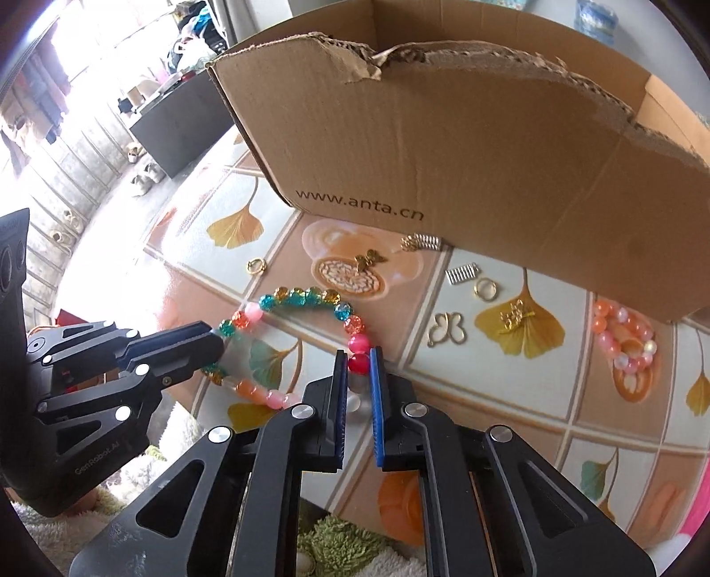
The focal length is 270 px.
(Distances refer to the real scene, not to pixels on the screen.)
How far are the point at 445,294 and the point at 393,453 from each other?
0.089 metres

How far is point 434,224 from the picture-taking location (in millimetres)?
133

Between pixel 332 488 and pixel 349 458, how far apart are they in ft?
0.061

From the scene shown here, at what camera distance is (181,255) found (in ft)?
0.573

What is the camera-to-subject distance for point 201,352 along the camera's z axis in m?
0.120

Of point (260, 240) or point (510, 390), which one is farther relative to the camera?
point (260, 240)

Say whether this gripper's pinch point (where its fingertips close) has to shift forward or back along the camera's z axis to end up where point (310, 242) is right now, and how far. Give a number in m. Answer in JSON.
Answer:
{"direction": "forward", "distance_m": 0.032}

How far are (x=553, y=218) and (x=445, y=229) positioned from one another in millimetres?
56

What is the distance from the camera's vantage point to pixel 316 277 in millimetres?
151

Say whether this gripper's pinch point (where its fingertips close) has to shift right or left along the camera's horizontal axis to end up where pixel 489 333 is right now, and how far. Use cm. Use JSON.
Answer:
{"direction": "right", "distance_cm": 6.2}

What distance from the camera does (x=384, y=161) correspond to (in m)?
0.105

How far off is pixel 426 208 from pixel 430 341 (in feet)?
0.209

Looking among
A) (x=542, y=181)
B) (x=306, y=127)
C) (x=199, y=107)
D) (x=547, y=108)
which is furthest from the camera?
(x=199, y=107)

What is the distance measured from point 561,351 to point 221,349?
18.0 cm

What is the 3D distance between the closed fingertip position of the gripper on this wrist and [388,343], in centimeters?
1.7

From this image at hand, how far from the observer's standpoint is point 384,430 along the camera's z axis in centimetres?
7.3

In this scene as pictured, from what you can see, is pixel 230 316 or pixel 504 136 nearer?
pixel 504 136

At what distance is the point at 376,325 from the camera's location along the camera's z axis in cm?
13.6

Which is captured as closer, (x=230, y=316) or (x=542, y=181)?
(x=542, y=181)

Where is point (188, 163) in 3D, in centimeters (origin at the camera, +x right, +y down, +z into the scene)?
(-86.5, -65.4, 104.0)

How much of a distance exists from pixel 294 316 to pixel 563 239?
140 millimetres

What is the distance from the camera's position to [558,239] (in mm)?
101

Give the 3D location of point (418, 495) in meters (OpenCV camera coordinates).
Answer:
(0.025, 0.092, 0.100)

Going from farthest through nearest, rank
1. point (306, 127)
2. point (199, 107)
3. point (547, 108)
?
point (199, 107) > point (306, 127) > point (547, 108)

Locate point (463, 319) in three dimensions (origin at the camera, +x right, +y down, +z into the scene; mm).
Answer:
(50, 12, 130)

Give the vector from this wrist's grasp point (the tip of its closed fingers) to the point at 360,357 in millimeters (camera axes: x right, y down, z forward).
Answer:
(-2, -8, -5)

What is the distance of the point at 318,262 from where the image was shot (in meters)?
0.155
